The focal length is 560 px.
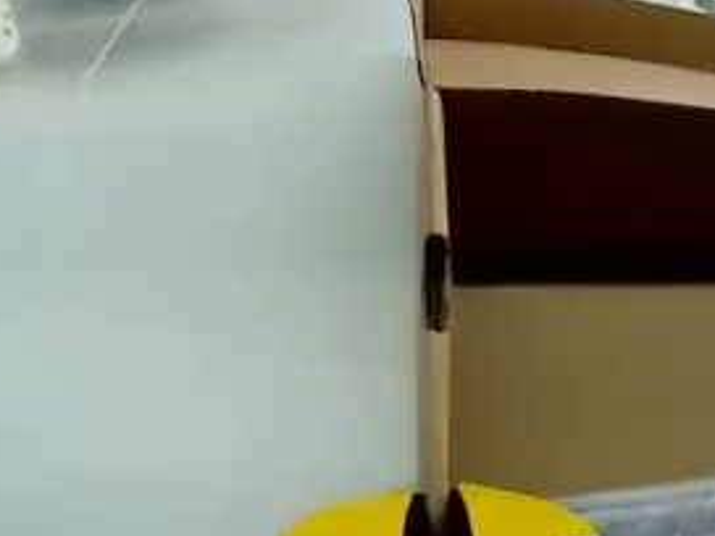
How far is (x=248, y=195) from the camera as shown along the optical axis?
27.7 centimetres

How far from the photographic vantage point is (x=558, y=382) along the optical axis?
0.687 ft

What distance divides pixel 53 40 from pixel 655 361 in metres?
0.486

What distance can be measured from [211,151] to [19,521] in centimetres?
21.4

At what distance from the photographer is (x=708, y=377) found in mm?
202

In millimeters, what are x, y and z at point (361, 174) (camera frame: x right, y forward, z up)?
(2, 280, 47)

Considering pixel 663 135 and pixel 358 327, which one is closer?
pixel 663 135

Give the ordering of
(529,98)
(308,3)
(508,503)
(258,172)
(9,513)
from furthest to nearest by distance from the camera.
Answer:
(308,3), (258,172), (9,513), (529,98), (508,503)

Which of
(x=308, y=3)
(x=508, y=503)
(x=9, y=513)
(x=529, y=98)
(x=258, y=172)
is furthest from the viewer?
(x=308, y=3)

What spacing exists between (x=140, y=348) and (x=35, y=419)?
6.4cm

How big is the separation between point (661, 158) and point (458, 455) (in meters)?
0.136

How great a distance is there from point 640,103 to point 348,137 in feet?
0.542

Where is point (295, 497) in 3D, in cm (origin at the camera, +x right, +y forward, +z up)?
(-2.5, 19.5, -8.5)

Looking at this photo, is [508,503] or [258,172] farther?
[258,172]

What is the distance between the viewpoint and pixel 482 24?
302mm

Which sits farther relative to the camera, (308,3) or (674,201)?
(308,3)

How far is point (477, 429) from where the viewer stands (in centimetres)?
20.2

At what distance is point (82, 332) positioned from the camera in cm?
24.0

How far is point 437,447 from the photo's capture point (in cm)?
11.3

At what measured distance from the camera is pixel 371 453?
20.3 centimetres

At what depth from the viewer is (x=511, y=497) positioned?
3.93 inches

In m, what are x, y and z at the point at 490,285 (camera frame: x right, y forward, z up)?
(0.057, 0.235, -0.008)

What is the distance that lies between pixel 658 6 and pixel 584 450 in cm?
26.8
